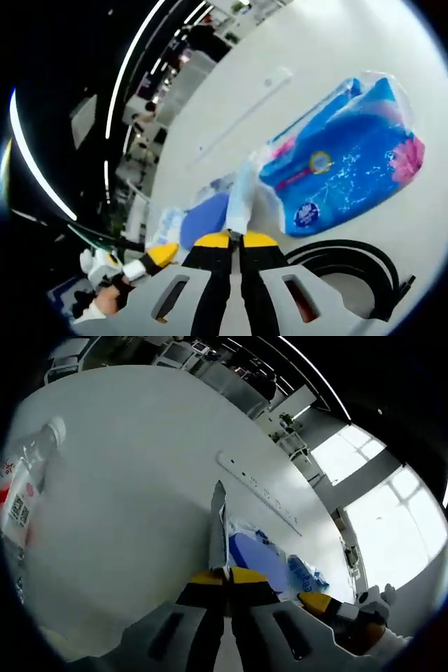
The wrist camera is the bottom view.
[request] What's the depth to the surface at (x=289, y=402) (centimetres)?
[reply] 406.9 cm
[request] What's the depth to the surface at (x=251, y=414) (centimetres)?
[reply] 76.7 cm
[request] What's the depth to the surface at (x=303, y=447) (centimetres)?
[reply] 269.5 cm
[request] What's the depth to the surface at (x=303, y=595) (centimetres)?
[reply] 15.5 cm
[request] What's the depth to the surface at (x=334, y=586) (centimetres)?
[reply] 39.2 cm
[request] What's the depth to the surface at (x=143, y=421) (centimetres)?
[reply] 17.7 cm
